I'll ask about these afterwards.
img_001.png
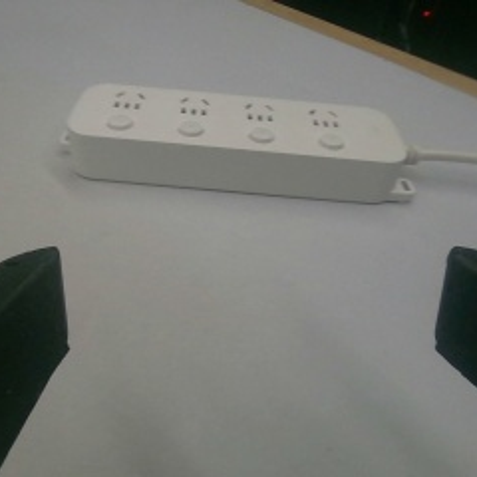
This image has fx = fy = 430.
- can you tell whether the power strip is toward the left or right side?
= left
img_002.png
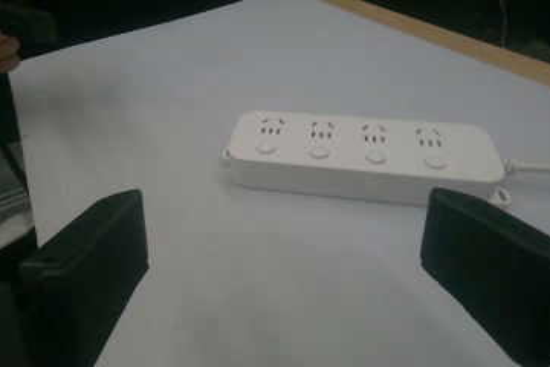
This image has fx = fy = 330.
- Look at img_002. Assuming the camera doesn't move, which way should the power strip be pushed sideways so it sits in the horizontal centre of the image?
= left
